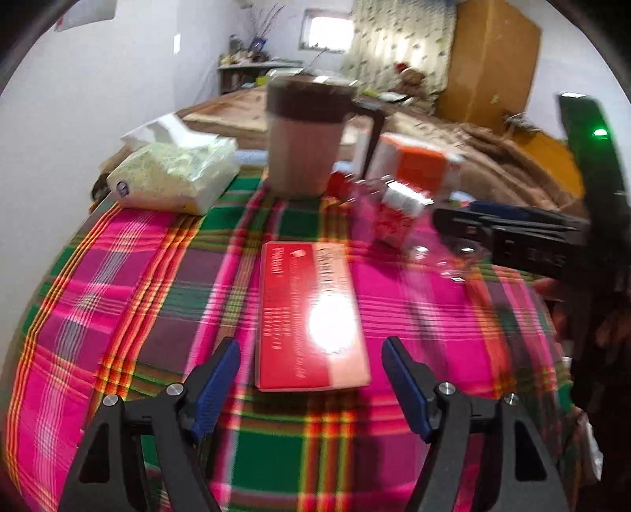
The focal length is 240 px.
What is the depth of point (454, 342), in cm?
15.8
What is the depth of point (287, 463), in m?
0.100
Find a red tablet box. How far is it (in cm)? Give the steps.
Position in the image: (308, 315)
Edges: (260, 316), (359, 316)
Size in the image = 359 - 260 = 99 px
Real size ≈ 5.8 cm
Distance = focal length × real size / size in the image = 240 × 5.8 / 99 = 14.1 cm
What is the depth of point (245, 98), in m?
0.821
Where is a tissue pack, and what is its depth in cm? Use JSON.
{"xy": [178, 177], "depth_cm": 18.1}
